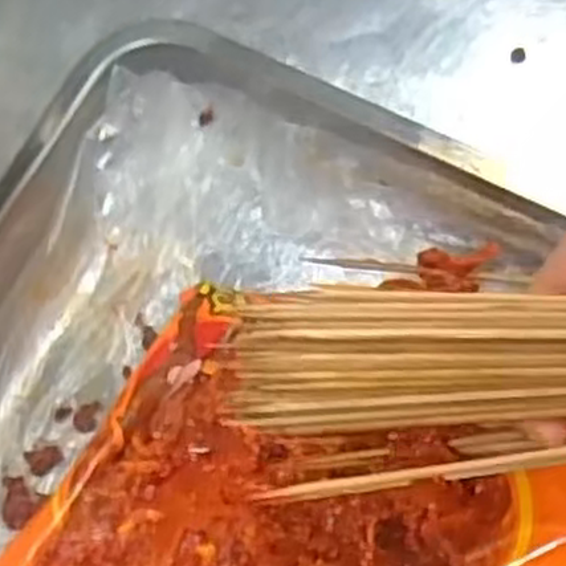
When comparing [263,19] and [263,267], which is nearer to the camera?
[263,267]

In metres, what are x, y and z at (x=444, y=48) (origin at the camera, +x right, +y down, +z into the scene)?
(0.077, -0.108, 0.474)

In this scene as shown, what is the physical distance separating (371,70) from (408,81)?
1.8 centimetres

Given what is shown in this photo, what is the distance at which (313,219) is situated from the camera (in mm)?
438

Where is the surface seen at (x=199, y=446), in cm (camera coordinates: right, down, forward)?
(-3.4, 6.7, 40.4)

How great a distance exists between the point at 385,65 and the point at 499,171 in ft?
0.249

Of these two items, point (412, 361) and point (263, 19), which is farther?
point (263, 19)

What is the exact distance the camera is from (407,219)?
417 mm

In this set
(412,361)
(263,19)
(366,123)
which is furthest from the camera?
(263,19)

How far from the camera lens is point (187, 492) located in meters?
0.392

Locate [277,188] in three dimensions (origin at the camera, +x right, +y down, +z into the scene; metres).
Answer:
(-0.001, -0.040, 0.441)

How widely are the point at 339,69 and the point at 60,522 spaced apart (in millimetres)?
242

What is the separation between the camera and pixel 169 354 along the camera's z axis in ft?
1.334

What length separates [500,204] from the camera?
38.3cm

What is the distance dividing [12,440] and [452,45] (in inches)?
10.51

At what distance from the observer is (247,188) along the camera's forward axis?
0.450 metres

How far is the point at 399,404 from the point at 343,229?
0.148 m

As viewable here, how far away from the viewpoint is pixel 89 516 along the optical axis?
1.289 ft

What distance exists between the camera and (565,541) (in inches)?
13.47

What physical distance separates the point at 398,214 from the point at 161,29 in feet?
0.421

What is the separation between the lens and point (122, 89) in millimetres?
432

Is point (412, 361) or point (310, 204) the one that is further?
point (310, 204)

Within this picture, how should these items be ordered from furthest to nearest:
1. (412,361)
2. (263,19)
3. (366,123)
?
1. (263,19)
2. (366,123)
3. (412,361)
